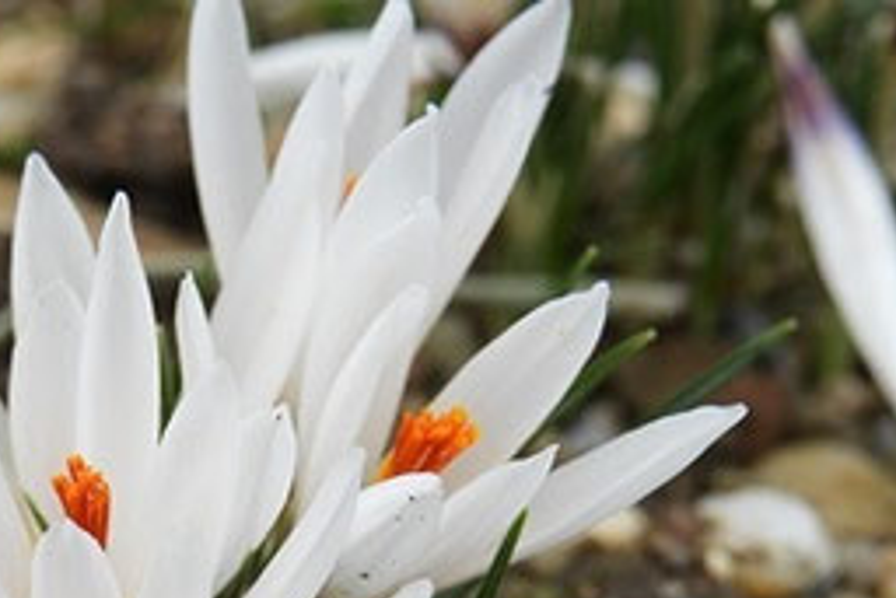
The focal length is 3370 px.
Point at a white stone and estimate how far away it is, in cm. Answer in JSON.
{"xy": [768, 540], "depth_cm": 37.4}
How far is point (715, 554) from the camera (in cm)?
37.2
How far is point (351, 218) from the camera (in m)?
0.26
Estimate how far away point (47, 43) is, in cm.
49.1
